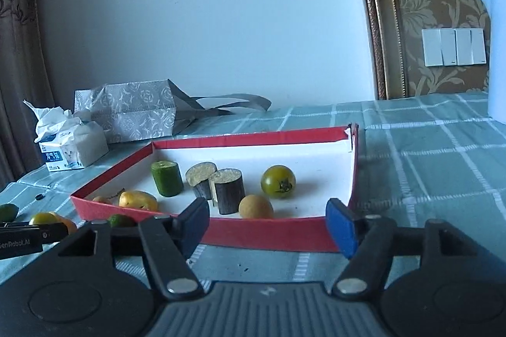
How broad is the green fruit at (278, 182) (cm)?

3.5 centimeters.

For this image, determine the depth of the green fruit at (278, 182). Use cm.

27.6 centimeters.

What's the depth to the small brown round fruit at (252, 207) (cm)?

24.2 centimeters.

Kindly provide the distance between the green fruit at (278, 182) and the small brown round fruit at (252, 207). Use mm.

44 millimeters.

